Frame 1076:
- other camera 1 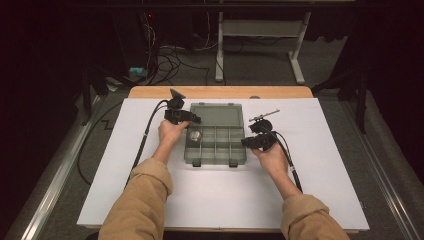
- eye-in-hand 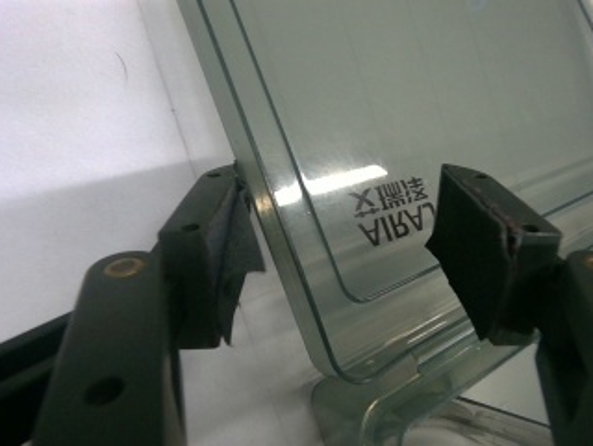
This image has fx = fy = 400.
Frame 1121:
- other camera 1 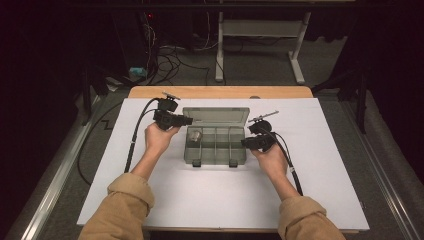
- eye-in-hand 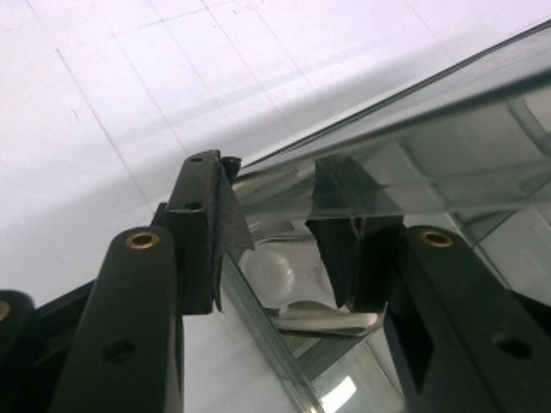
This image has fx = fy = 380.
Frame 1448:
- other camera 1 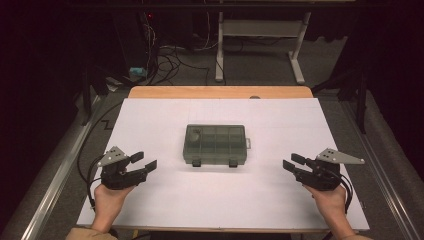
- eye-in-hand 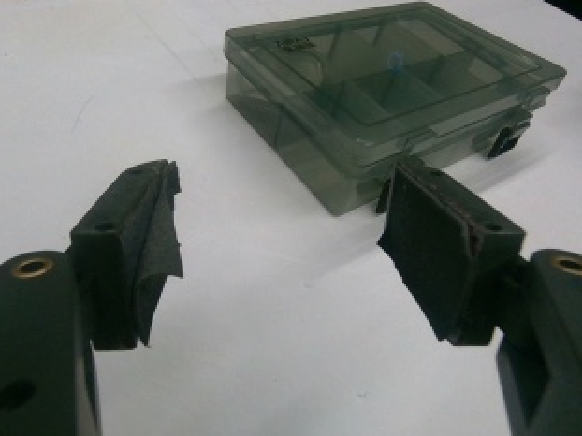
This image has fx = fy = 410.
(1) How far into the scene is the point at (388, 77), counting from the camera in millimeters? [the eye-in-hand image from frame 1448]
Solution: roughly 277mm
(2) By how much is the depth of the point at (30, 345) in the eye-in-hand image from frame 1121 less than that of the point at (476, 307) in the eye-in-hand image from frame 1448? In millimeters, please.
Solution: 27mm
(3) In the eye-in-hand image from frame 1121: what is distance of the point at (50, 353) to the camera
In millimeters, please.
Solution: roughly 61mm
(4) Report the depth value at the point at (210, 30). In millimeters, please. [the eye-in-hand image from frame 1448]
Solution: roughly 342mm
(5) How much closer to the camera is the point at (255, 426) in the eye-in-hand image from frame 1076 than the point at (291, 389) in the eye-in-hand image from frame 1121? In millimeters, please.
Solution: 60mm
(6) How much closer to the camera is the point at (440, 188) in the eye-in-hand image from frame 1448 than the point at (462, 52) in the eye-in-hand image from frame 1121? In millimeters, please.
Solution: 194mm
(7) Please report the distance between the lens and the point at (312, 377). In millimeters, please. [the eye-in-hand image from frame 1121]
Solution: roughly 119mm
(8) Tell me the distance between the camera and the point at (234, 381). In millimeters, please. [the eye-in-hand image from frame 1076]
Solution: roughly 103mm
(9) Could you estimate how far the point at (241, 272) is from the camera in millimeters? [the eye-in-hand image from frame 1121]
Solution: roughly 136mm
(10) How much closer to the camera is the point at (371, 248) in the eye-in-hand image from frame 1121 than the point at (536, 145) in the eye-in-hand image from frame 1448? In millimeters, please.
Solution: 246mm
